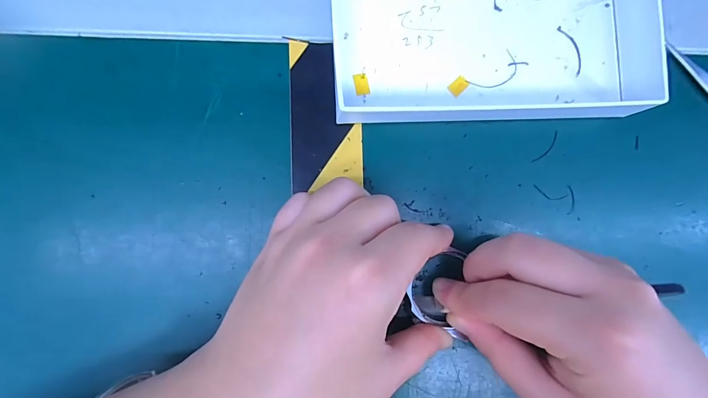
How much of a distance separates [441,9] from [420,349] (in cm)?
18.3

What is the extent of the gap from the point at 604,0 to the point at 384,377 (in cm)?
24.6

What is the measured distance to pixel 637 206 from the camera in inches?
8.31

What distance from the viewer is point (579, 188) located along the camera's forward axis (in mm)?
206

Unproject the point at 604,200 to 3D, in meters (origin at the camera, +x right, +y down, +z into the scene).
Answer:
(0.150, 0.001, 0.208)

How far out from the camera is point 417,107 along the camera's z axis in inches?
7.60

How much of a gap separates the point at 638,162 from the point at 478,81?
114mm

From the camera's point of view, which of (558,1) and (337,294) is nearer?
(337,294)

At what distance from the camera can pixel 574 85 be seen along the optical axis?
20.4 cm

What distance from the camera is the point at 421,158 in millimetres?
197

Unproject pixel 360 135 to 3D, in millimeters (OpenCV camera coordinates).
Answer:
(3, -35, 194)

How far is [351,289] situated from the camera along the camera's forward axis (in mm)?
123

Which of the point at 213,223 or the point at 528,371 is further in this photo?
the point at 213,223

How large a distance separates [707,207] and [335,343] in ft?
0.821

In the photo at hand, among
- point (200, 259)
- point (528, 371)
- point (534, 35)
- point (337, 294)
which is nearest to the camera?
point (337, 294)

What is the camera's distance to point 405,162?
19.6 cm

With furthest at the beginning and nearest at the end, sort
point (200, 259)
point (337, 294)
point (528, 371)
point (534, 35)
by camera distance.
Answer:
point (534, 35), point (200, 259), point (528, 371), point (337, 294)

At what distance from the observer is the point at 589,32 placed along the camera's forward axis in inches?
8.15

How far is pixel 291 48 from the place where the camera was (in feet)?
0.626

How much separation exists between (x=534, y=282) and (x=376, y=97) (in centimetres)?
12.0

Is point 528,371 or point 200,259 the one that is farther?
point 200,259

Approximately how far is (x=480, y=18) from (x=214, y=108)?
15.8 cm

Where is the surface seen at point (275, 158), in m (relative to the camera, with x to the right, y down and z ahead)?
(-0.043, -0.022, 0.188)
